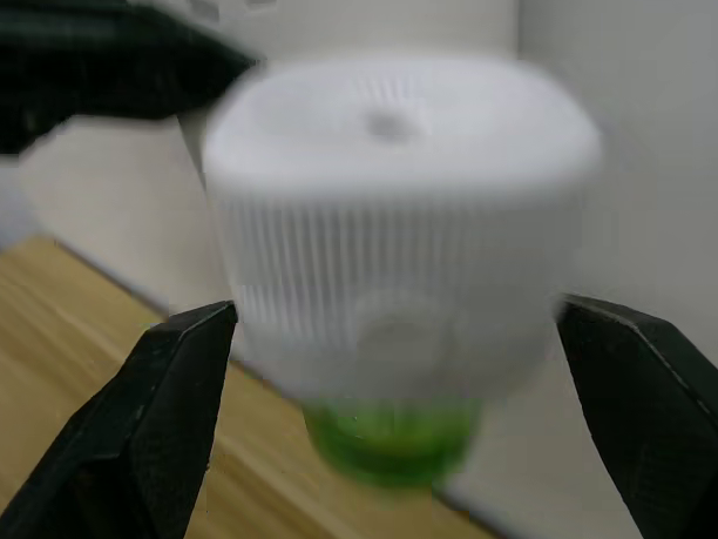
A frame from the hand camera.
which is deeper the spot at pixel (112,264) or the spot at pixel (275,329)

spot at pixel (112,264)

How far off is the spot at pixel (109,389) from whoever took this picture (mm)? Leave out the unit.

67

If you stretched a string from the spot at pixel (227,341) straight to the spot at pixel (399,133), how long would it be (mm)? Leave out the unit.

52

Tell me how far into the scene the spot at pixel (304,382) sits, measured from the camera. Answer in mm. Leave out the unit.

75

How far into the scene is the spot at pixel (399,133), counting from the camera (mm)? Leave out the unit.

74

